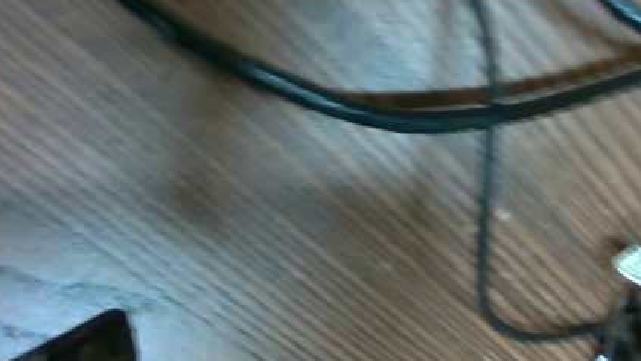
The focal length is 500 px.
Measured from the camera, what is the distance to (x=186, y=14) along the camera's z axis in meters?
0.122

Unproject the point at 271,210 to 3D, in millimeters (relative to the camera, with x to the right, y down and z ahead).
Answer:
(-13, 8, 136)

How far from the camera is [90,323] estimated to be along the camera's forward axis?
0.089m

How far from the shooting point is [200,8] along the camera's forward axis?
122mm

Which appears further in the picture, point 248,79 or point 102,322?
point 248,79

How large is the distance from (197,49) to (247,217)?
4.5cm

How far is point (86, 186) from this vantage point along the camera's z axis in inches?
5.12

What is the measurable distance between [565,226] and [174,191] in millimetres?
114

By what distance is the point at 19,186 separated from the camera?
0.129m

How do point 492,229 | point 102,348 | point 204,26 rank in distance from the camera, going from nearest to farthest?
point 102,348 < point 204,26 < point 492,229

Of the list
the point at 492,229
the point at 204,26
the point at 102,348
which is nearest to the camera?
the point at 102,348

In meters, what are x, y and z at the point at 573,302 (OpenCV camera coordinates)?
(0.082, 0.040, 0.153)

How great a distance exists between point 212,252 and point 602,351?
13.2 centimetres

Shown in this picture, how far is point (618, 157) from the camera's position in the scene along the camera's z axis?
142 millimetres

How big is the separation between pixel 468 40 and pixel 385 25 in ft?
0.076

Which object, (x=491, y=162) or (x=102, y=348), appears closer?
(x=102, y=348)

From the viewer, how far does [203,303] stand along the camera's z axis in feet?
0.461

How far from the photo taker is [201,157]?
0.131m

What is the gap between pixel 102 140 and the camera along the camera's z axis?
0.128 m

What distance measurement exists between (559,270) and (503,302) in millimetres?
21

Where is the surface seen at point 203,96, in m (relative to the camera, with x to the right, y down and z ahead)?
(-0.029, -0.021, 0.127)

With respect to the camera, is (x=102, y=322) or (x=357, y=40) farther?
(x=357, y=40)
